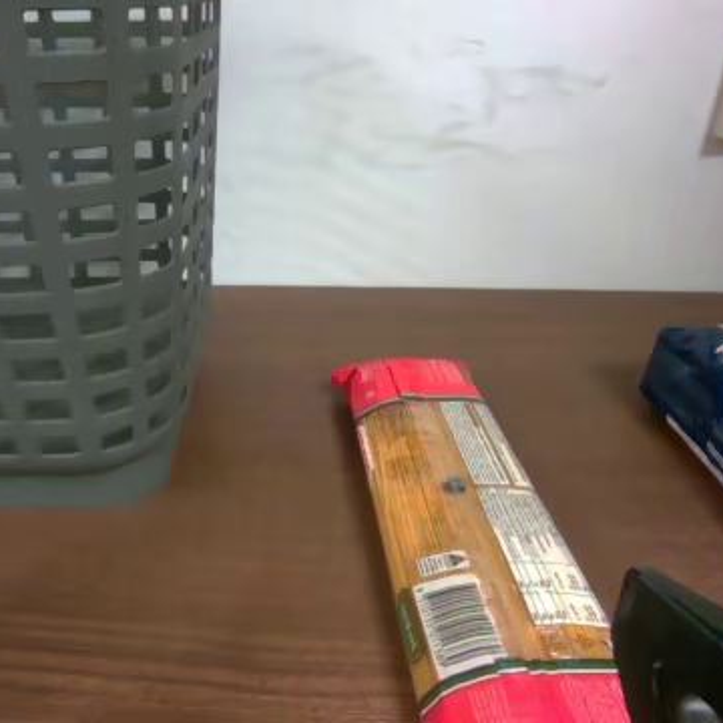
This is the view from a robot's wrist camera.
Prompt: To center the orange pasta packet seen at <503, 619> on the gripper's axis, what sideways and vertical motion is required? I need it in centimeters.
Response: 8 to the right; 13 down

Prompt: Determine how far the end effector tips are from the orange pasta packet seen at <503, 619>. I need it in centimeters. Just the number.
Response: 19

